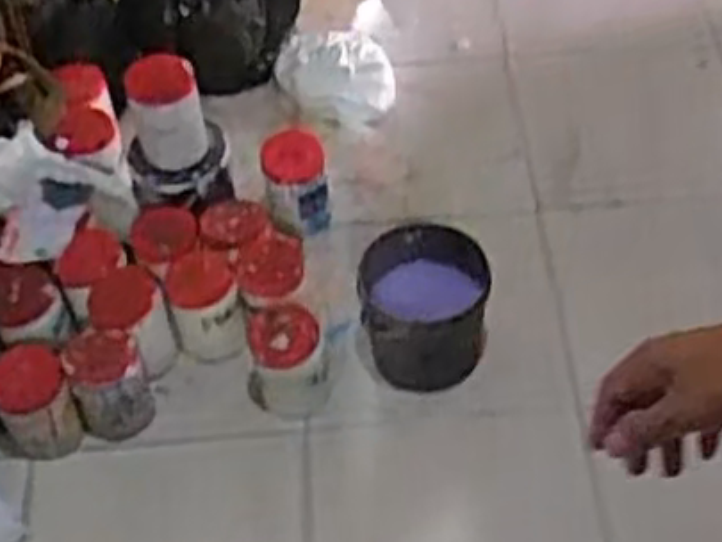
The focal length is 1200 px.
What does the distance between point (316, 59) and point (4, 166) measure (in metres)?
0.652

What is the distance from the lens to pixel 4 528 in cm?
168.7

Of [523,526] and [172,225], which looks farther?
[172,225]

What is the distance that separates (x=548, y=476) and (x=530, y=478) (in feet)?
0.088

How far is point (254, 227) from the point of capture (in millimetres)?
1944

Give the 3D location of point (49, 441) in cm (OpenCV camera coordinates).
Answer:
(-48.0, 26.3, 186.8)

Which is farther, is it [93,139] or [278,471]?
[93,139]

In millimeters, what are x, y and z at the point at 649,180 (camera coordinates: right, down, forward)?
(527, -164, 2165)

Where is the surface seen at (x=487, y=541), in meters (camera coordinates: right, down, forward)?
(0.180, 0.384, 1.687)

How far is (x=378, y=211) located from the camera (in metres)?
2.112

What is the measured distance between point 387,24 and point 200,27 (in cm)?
48.2

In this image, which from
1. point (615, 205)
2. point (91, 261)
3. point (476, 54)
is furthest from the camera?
point (476, 54)

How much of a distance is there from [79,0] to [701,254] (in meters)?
1.210

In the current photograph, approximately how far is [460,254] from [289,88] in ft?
2.309

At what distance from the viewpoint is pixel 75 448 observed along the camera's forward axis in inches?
70.92

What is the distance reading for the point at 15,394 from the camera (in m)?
1.709

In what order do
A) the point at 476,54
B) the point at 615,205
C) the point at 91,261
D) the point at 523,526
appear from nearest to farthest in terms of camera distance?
the point at 523,526 < the point at 91,261 < the point at 615,205 < the point at 476,54

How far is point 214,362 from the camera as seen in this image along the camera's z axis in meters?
1.905

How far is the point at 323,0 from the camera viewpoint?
99.99 inches

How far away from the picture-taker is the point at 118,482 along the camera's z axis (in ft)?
5.788

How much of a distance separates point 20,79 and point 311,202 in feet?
1.682

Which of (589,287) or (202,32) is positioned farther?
(202,32)

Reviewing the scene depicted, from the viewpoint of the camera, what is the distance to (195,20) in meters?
2.217
